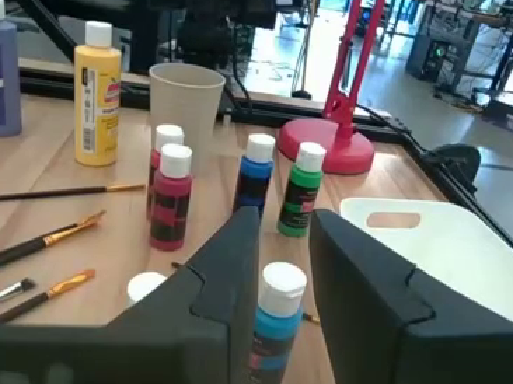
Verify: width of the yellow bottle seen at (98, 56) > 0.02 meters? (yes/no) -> yes
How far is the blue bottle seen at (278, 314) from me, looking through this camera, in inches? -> 10.5 inches
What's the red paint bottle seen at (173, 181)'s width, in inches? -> 1.2 inches
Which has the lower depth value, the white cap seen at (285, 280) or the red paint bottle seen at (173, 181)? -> the white cap
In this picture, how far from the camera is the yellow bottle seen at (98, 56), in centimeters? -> 48.0 centimeters
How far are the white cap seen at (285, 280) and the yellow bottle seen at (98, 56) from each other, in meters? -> 0.337 meters
